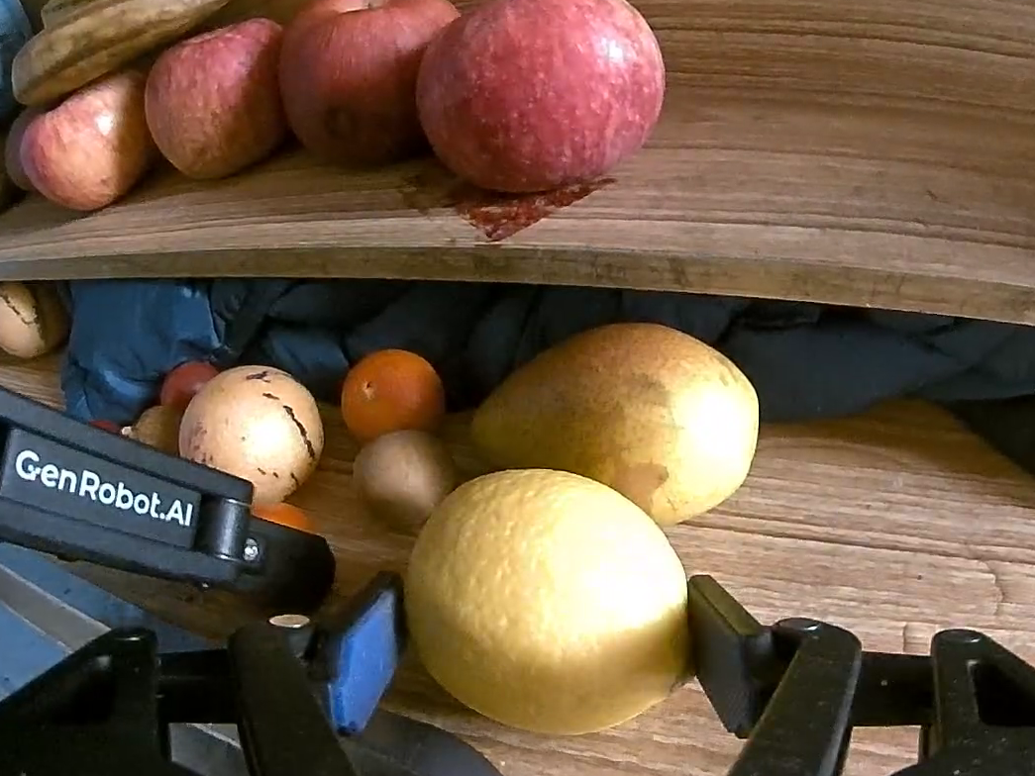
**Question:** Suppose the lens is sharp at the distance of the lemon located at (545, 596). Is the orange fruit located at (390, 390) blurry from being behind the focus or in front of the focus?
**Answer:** Behind the focus

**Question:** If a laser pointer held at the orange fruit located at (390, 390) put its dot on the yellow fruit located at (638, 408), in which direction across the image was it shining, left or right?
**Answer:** Right

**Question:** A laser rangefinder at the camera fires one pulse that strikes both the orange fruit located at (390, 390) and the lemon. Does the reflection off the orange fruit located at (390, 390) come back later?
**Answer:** Yes

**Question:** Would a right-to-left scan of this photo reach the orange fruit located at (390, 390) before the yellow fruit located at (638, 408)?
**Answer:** No

